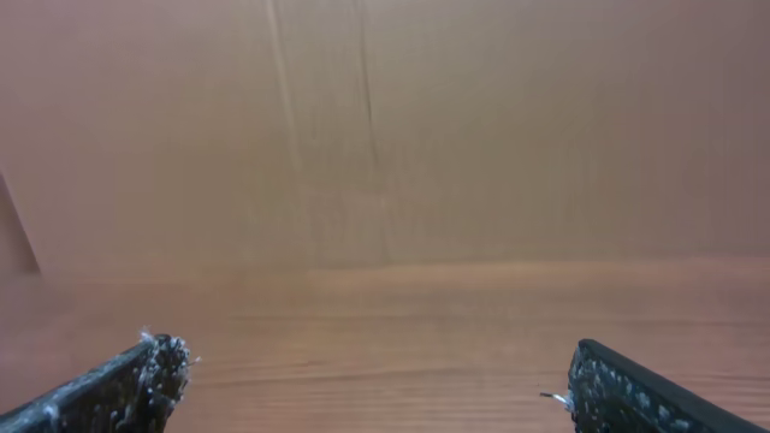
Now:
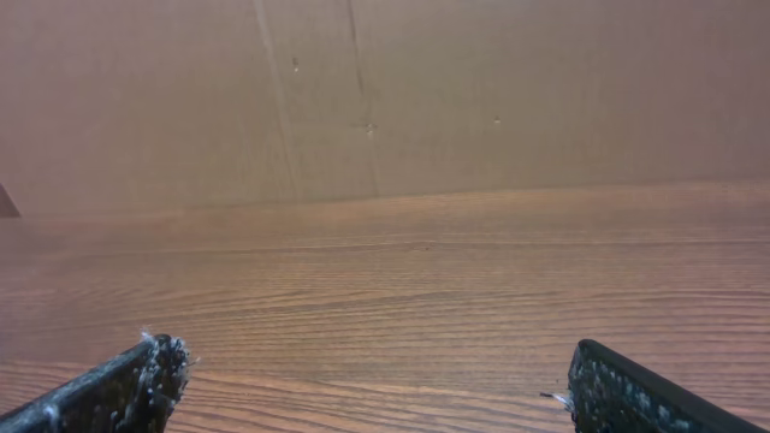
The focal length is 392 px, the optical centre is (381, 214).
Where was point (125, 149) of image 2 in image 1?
[148, 212]
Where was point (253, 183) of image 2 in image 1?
[267, 248]
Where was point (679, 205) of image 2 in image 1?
[686, 281]
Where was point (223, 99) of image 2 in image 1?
[245, 169]
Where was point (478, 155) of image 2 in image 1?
[486, 227]
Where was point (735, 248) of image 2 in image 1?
[747, 330]
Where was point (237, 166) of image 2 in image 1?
[253, 231]
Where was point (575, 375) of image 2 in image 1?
on the gripper
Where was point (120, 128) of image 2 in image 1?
[146, 192]
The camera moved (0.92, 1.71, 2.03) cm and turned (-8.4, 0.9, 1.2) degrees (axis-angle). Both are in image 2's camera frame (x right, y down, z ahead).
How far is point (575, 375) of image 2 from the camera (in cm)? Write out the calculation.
Match in image 1: it moves with the camera, so can't triangulate
Estimated depth: about 9.3 cm
